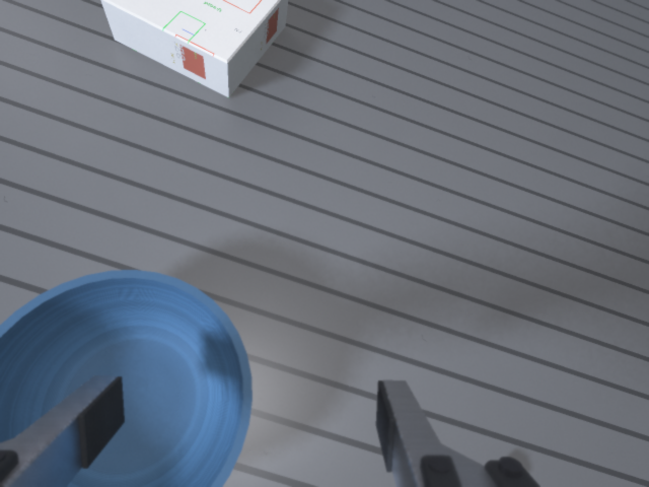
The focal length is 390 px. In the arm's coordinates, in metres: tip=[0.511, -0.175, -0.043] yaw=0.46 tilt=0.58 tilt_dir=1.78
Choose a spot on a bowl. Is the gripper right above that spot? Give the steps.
Bowl: pixel (156, 364)
Going straight down, the gripper lands at: (250, 401)
Gap right in the picture: about -0.036 m
Gap up in the picture: about 0.012 m
Picture right, in the arm's axes = (cos(yaw), sin(yaw)) = (cos(0.46), sin(0.46)) = (0.896, 0.444)
Picture up, in the arm's axes = (-sin(yaw), cos(yaw)) = (-0.444, 0.896)
Move = gap right * picture right + gap up * picture up = -0.036 * (0.896, 0.444) + 0.012 * (-0.444, 0.896) = (-0.038, -0.005) m
Target = tip + move = (0.511, -0.175) + (-0.038, -0.005) = (0.473, -0.180) m
Distance to move = sqrt((-0.038)^2 + (-0.005)^2) = 0.038 m
Lined up (within 0.02 m)? 0.038 >= 0.02, so no
